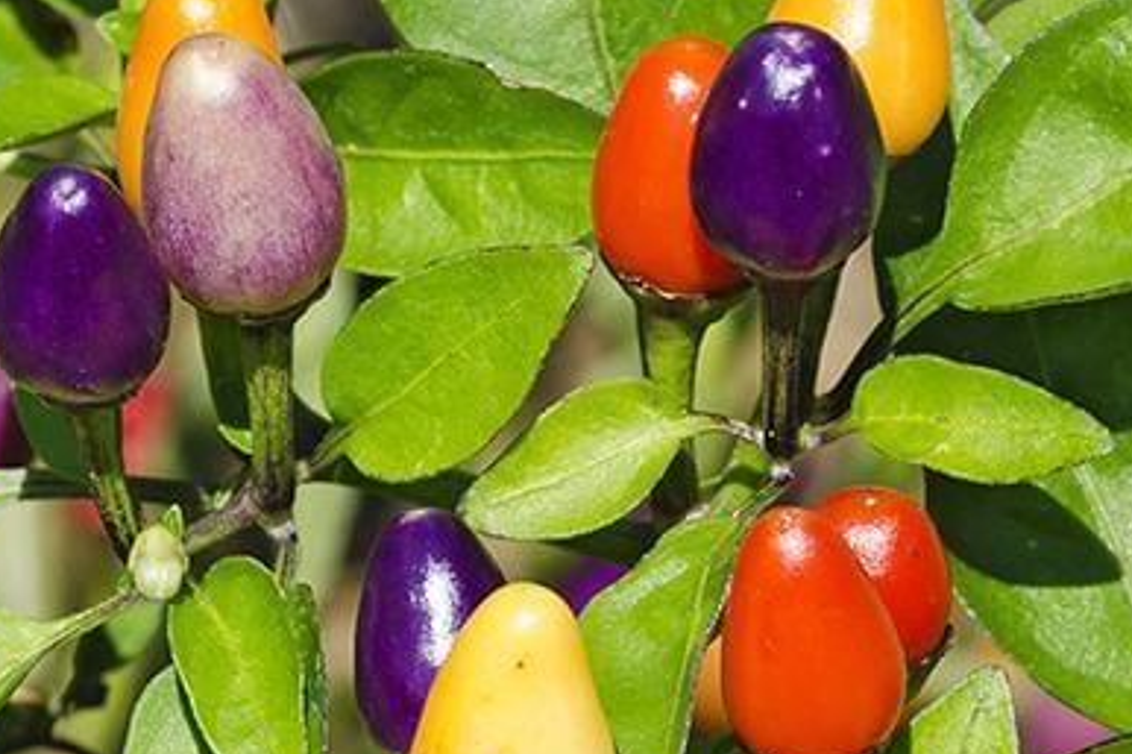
(1) Estimate depth: the purple pepper at (239, 183). Answer in millimeters.
Solution: The camera is 392 mm from the purple pepper at (239, 183).
(2) Compute the depth of the bright orange round pepper at (878, 7) in camera coordinates. Answer in millimeters.
Solution: I'd say 403 mm.
(3) I need the width of the dark purple pepper at (787, 154). Answer in millimeters.
Solution: About 15 mm, judging by the image.
(4) Let's figure out how wide the purple pepper at (239, 183) is. Answer in millimeters.
Solution: About 15 mm, judging by the image.
(5) What's the distance from my viewpoint to the dark purple pepper at (787, 154) (millimeters)?
Solution: It's roughly 386 mm from the lens.
